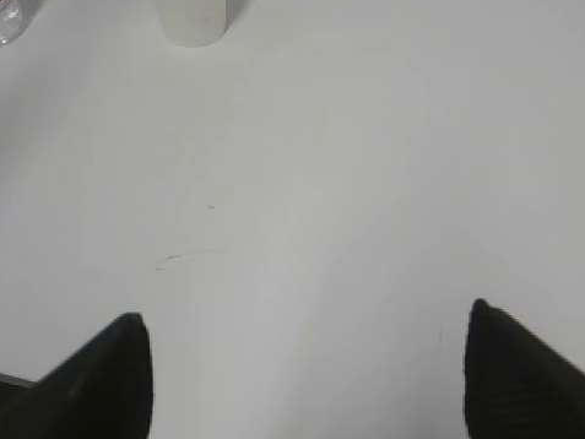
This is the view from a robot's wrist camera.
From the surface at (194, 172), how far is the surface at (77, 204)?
Approximately 80 mm.
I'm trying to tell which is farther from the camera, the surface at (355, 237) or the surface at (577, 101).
The surface at (577, 101).
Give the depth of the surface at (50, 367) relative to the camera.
Approximately 347 mm.
